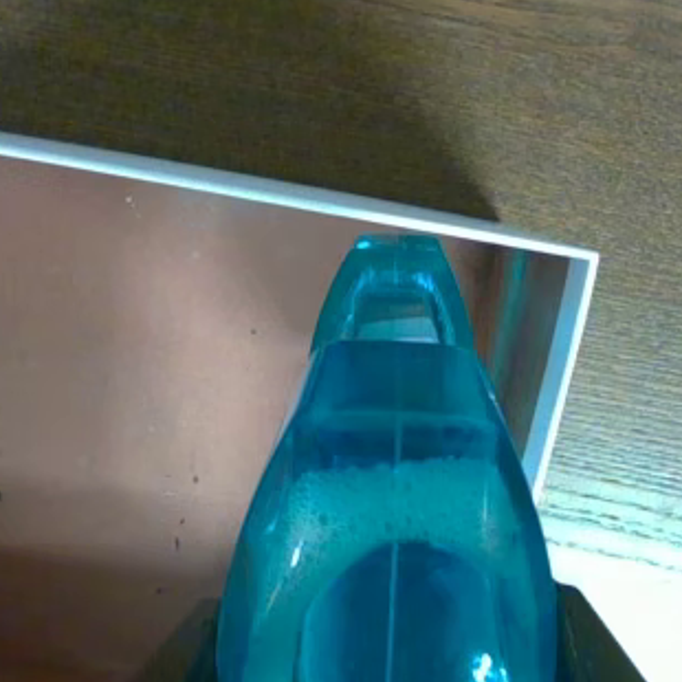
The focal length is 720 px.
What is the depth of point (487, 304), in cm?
22.9
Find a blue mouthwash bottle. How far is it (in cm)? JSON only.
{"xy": [386, 625], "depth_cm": 6.7}
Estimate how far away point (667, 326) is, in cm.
23.8
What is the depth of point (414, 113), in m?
0.219
